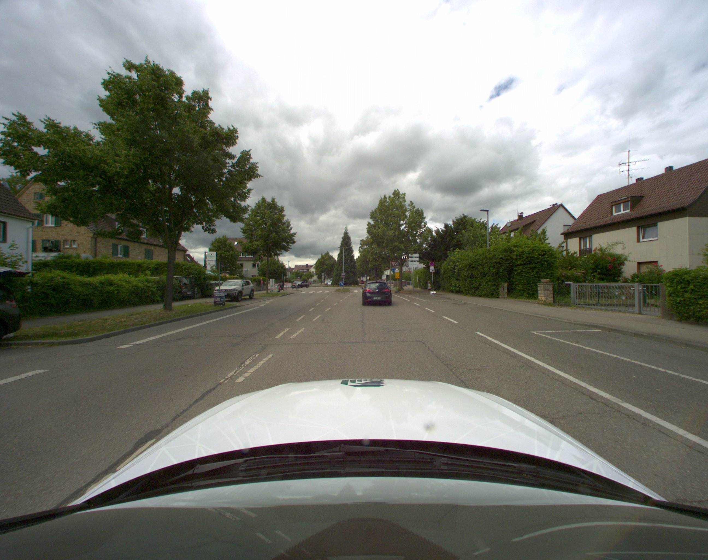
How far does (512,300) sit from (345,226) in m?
43.7

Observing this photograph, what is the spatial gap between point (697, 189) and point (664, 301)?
64.5ft

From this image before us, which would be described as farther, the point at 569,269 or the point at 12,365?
the point at 569,269

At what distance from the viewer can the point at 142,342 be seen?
22.6 ft

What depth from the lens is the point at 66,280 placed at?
40.0 ft

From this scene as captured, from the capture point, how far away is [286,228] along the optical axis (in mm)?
29038

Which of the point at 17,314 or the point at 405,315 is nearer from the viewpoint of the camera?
the point at 17,314

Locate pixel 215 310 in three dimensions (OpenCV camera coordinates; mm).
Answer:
(-7549, 1639, 13905)

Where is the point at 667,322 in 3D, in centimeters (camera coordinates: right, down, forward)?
(887, 124, 762)

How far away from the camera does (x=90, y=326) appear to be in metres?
9.01

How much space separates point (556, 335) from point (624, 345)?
129cm

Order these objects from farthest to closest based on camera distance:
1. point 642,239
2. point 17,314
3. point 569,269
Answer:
point 642,239 → point 569,269 → point 17,314

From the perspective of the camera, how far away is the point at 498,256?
17213 millimetres

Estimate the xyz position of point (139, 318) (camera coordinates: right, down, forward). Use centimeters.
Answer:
(-888, 159, 1071)

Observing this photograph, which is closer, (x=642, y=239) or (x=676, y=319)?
(x=676, y=319)

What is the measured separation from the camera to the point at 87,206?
960 centimetres

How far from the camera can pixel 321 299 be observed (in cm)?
2195

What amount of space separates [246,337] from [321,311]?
18.1ft

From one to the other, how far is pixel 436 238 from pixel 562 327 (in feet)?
70.3

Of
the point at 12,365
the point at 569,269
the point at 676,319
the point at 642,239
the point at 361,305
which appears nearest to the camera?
the point at 12,365

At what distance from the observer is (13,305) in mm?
6942

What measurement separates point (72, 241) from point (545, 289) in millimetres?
41979

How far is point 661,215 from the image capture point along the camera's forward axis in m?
19.8
